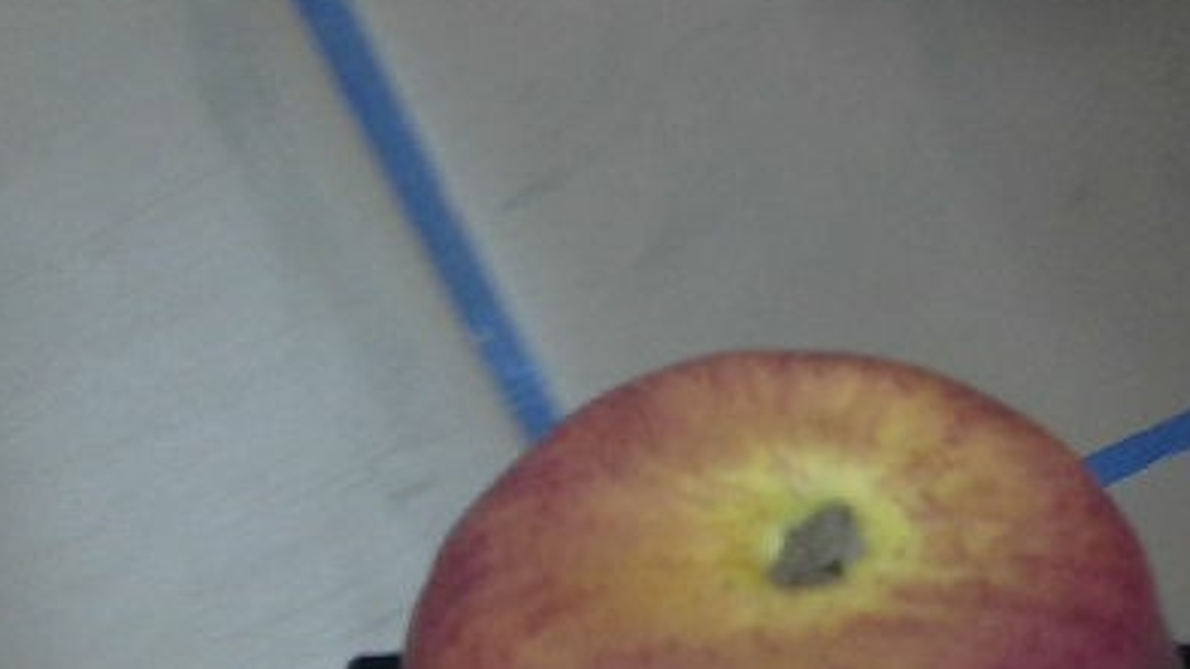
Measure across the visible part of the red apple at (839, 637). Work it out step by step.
True size ≈ 7.5 cm
Endpoints: (410, 637), (1167, 637)
Size in pixels = 1167 - 410 = 757 px
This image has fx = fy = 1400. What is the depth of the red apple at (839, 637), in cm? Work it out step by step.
Depth = focal length * true size / size in pixels = 1400 * 7.5 / 757 = 13.9 cm
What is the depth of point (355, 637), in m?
0.315
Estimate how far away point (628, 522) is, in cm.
14.6
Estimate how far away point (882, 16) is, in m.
0.283
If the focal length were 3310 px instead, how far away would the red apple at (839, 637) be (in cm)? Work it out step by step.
Depth = focal length * true size / size in pixels = 3310 * 7.5 / 757 = 32.8 cm
